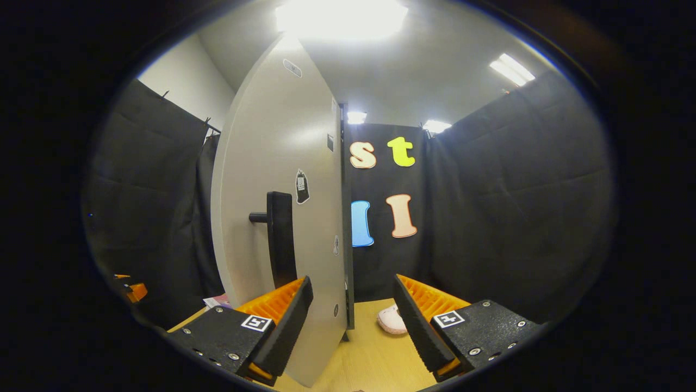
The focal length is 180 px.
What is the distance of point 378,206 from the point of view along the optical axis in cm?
101.2

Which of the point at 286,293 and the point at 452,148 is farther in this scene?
the point at 452,148

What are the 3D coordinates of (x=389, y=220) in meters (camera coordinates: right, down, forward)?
(0.238, 0.135, 0.991)

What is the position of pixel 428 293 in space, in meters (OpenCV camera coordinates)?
(0.061, 0.081, 0.104)

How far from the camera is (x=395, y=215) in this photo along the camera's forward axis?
39.45 inches

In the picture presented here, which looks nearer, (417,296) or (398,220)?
(417,296)

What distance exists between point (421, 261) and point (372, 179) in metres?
0.655

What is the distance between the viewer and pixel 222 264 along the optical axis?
0.095 meters

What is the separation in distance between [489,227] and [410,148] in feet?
2.732

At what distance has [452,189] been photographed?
0.922m

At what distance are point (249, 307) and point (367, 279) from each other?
0.942m

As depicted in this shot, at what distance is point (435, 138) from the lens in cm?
112.5

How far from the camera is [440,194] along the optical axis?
100.2cm

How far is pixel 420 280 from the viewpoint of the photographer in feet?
2.957

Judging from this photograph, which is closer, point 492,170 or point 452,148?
point 492,170

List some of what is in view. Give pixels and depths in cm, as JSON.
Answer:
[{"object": "pink plush toy", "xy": [390, 320], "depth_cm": 44.3}]

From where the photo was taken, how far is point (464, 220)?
79.1cm

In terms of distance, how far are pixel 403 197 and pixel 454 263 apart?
554mm
